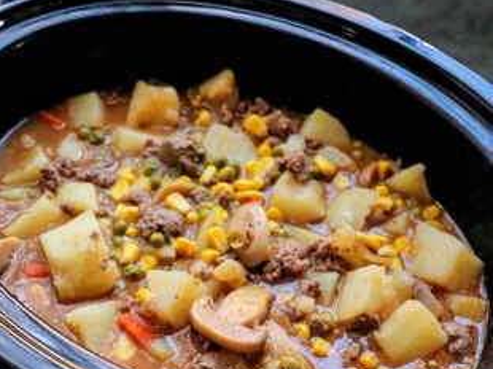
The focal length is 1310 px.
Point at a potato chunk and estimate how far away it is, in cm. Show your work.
Position in the image: (80, 260)
Edge pixels: (70, 221), (88, 299)
Size in the image = sqrt((88 - 70)^2 + (299 - 221)^2) = 80 px
Actual size: about 3.6 cm
Depth = focal length * actual size / size in the image = 1310 * 3.6 / 80 = 59.0 cm
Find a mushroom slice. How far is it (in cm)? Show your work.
Position in the image: (226, 328)
Edge pixels: (191, 307), (261, 347)
Size in the image = sqrt((261 - 191)^2 + (347 - 307)^2) = 81 px
Actual size: about 3.5 cm
Depth = focal length * actual size / size in the image = 1310 * 3.5 / 81 = 56.6 cm
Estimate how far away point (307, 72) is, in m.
0.67
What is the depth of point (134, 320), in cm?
57.9
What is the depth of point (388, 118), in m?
0.66
